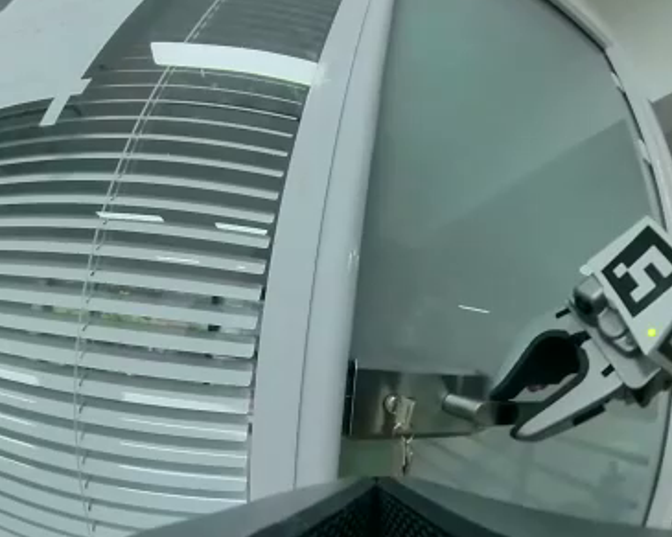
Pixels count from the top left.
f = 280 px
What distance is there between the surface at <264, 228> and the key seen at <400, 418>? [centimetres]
About 20.2 centimetres
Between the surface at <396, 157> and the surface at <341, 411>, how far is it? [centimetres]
About 26.6 centimetres
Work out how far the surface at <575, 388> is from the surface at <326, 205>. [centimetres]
About 23.5 centimetres
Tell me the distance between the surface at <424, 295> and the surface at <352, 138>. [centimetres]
About 16.0 centimetres
